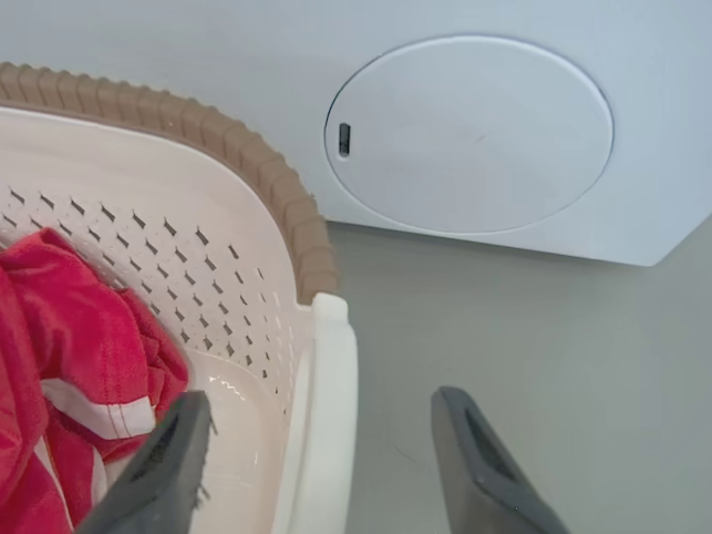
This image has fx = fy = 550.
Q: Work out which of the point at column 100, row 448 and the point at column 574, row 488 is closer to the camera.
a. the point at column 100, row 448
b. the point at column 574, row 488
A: a
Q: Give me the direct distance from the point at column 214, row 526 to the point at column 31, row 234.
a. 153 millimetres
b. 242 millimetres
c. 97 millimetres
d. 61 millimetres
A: a
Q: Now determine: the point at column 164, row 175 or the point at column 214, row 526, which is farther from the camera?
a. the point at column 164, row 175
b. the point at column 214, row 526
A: b
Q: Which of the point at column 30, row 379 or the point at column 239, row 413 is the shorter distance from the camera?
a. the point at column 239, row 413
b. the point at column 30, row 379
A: b
